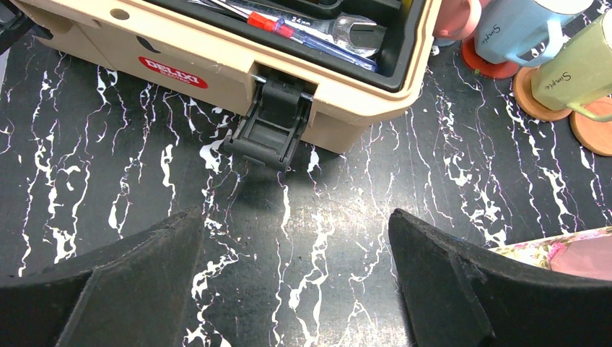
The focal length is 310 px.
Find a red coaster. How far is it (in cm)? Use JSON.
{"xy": [498, 71], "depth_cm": 43.9}
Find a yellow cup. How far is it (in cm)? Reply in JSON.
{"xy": [572, 79], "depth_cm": 36.4}
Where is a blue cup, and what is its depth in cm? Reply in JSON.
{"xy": [519, 22], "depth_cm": 36.0}
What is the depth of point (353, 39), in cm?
27.9
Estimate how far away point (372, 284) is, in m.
0.358
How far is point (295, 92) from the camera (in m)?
0.238
